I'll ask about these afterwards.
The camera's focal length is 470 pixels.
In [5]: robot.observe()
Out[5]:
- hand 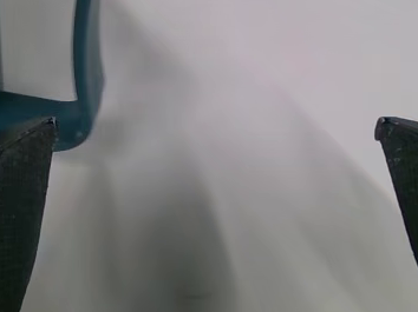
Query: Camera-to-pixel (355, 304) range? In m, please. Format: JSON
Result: {"value_m": 0.135}
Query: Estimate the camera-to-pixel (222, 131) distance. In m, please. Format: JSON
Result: {"value_m": 0.168}
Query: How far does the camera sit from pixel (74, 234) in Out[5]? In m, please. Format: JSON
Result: {"value_m": 0.128}
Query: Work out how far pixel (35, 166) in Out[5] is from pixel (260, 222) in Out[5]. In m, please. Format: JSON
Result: {"value_m": 0.081}
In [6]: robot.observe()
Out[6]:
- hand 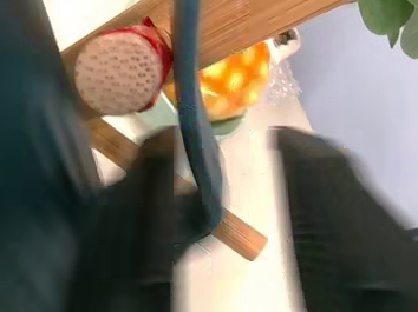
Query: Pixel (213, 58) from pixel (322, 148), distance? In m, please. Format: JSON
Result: {"value_m": 0.042}
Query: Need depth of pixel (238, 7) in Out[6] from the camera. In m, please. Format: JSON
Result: {"value_m": 0.108}
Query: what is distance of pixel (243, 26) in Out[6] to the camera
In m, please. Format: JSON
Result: {"value_m": 0.110}
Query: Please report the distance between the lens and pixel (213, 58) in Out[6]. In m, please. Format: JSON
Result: {"value_m": 0.116}
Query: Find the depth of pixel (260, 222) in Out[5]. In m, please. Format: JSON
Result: {"value_m": 0.148}
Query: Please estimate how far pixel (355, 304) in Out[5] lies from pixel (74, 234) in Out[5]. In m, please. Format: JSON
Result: {"value_m": 0.079}
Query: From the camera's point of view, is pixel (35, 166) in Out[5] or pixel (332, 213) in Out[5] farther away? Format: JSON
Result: {"value": "pixel (332, 213) in Out[5]"}
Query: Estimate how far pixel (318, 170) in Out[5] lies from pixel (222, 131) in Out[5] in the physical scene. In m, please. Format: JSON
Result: {"value_m": 0.036}
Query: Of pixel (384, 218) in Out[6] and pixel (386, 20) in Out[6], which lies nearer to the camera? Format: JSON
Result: {"value": "pixel (384, 218) in Out[6]"}
